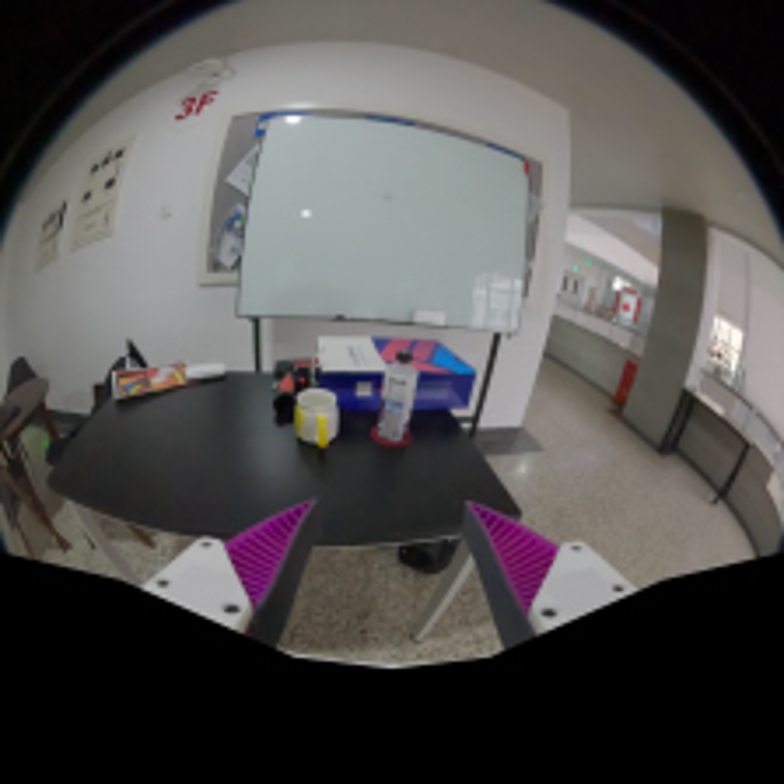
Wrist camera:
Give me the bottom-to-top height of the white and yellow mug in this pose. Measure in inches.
3.4
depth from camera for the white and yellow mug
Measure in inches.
22.2
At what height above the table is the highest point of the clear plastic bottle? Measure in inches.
7.4
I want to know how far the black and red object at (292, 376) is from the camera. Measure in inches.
30.2
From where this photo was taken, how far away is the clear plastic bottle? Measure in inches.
22.8
